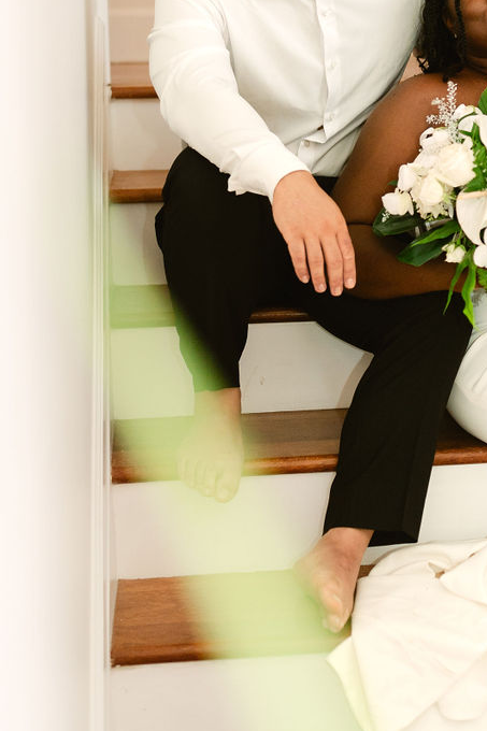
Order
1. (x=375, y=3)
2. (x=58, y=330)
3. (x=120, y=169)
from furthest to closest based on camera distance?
(x=120, y=169)
(x=375, y=3)
(x=58, y=330)

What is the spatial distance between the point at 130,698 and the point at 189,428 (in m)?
0.49

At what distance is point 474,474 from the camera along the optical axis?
211 centimetres

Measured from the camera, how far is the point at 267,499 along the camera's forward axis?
6.95ft

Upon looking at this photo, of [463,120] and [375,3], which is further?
[375,3]

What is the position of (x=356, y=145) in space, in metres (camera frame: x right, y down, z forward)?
(0.20, -0.39, 2.25)

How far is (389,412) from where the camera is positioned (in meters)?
2.05

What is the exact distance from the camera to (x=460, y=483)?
2114 millimetres

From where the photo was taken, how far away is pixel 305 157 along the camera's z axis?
2.47m

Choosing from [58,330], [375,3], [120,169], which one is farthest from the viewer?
[120,169]

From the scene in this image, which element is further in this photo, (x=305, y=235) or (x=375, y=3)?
(x=375, y=3)

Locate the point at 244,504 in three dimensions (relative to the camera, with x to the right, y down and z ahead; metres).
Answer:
(0.00, 0.22, 2.11)

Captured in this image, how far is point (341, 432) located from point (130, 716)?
556mm

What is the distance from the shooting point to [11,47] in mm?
1053

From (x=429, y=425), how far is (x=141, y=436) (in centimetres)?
52

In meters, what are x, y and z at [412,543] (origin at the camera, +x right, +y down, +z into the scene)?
(0.28, 0.29, 2.12)

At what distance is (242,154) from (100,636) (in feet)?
2.56

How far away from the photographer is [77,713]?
4.87ft

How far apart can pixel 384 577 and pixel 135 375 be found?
619 millimetres

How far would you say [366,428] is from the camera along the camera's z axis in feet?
6.73

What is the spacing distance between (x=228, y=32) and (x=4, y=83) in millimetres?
1431

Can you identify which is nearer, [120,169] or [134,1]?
[120,169]

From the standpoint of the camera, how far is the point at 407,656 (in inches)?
75.3
